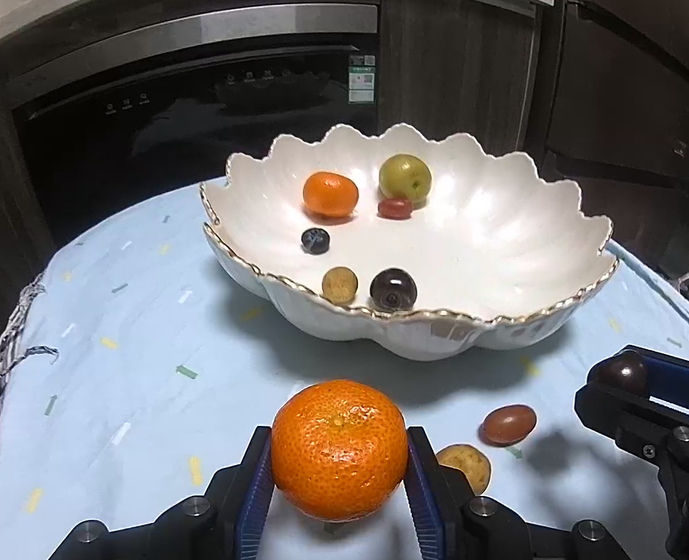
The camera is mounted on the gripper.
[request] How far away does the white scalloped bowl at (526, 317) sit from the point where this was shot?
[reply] 5.8 inches
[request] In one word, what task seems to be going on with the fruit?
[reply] Grasping
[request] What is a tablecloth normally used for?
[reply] It is used to cover and protect a table.
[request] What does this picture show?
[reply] Grippers hold an orange fruit and a dark round fruit over a table with a light blue cloth, where a white scalloped bowl contains several more fruits.
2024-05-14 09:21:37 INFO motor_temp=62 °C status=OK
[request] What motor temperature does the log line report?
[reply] The log line reports a motor temperature of 62 °C.
